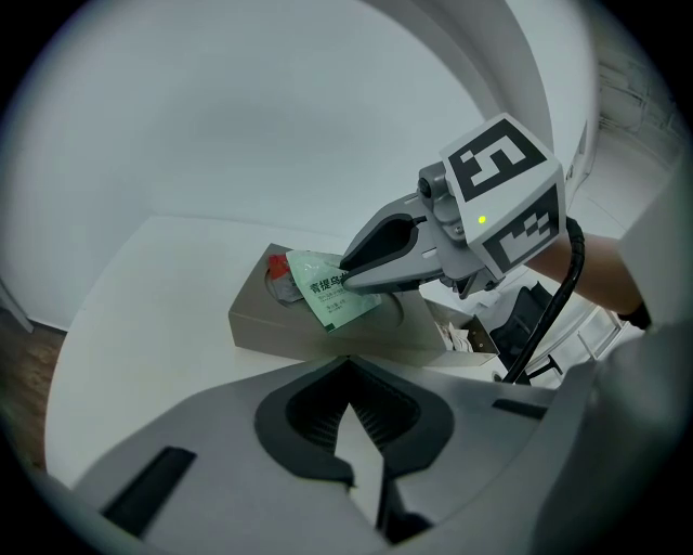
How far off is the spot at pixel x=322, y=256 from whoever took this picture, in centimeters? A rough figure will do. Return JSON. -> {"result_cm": 19}
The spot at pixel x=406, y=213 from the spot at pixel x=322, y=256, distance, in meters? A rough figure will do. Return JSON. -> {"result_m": 0.10}
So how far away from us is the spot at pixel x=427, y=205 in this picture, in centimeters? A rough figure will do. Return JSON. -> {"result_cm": 13}
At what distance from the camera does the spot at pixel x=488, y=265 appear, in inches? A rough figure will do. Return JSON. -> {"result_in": 3}
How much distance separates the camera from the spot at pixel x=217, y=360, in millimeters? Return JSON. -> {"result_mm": 134}
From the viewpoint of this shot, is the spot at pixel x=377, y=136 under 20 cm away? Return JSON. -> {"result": false}
